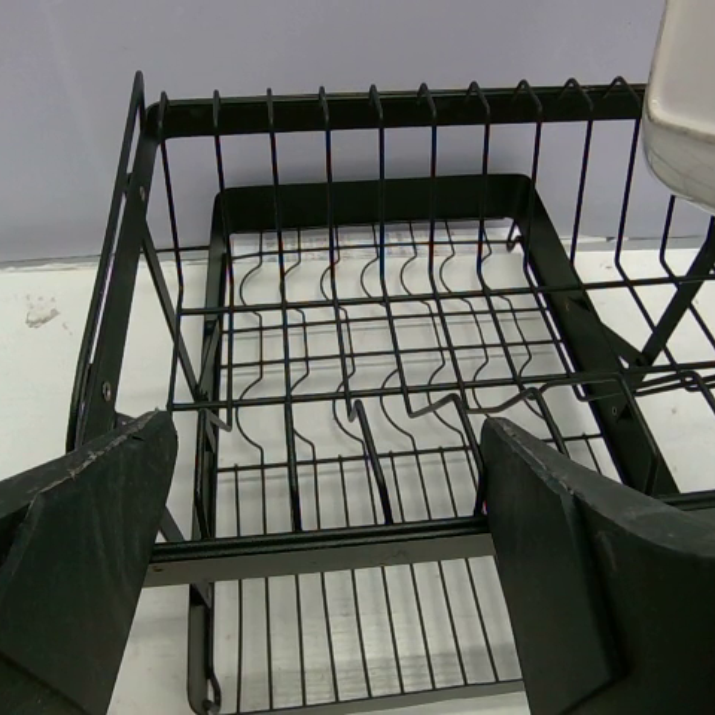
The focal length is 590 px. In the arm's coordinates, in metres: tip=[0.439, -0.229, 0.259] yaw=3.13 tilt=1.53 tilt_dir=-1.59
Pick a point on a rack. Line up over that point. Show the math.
Rack: at (396, 365)
Going straight down, the gripper lands at: (309, 641)
Offset right in the picture ~ 0.061 m
Offset up in the picture ~ 0.199 m
Picture right, in the arm's axes = (cos(yaw), sin(yaw)) = (cos(3.13), sin(3.13)) = (-1.000, 0.012)
Picture up, in the arm's axes = (-sin(yaw), cos(yaw)) = (-0.012, -1.000)
Move = offset right * picture right + offset up * picture up = 0.061 * (-1.000, 0.012) + 0.199 * (-0.012, -1.000) = (-0.063, -0.198) m
New position = tip + move = (0.439, -0.229) + (-0.063, -0.198) = (0.376, -0.427) m
Distance to move = sqrt((-0.063)**2 + (-0.198)**2) = 0.208 m
Lined up before moving (within 0.02 m)? 0.208 >= 0.02, so no
